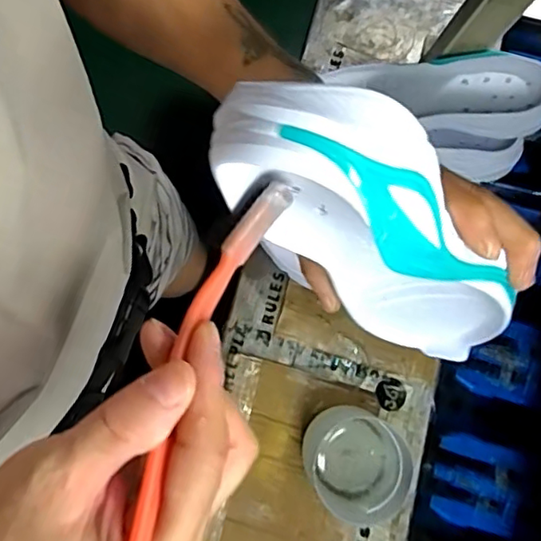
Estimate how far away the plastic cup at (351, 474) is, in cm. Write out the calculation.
Endpoints: (357, 407), (357, 527)
Real size ≈ 11.8 cm
Apparent size = 527 - 407 = 120 px
Focal length ≈ 580 px
Depth = focal length * real size / apparent size = 580 * 11.8 / 120 = 57.0 cm
